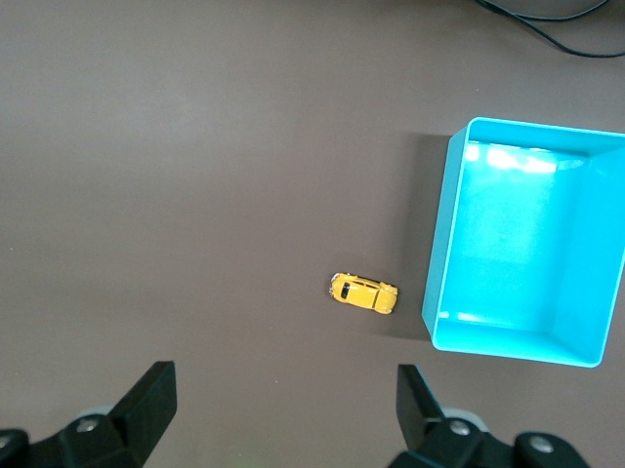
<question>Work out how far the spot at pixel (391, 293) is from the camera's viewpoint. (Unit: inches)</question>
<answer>Somewhere near 23.6 in.</answer>
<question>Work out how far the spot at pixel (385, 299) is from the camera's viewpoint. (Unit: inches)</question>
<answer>Somewhere near 23.6 in.</answer>
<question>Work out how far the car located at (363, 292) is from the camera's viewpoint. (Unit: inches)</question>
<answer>Somewhere near 23.4 in.</answer>
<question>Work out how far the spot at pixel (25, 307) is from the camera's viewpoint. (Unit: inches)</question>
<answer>Somewhere near 25.4 in.</answer>
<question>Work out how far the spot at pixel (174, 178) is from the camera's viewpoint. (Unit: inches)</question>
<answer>Somewhere near 24.1 in.</answer>
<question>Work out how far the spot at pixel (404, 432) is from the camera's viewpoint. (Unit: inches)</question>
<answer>Somewhere near 5.3 in.</answer>
